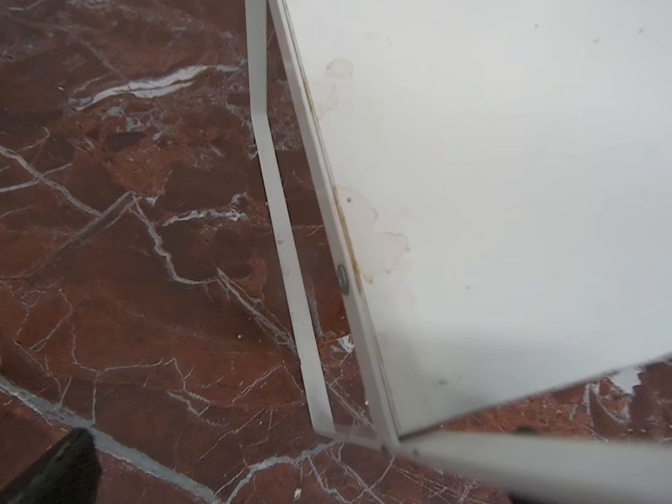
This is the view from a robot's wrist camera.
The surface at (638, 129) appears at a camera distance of 5.2 in.
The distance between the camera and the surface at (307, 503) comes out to 9.2 in.
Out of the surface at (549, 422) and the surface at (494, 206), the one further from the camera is the surface at (549, 422).
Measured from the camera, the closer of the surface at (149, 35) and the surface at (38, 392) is the surface at (38, 392).
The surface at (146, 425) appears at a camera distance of 9.2 in.
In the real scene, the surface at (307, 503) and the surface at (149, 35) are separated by 13.0 in, point to point.
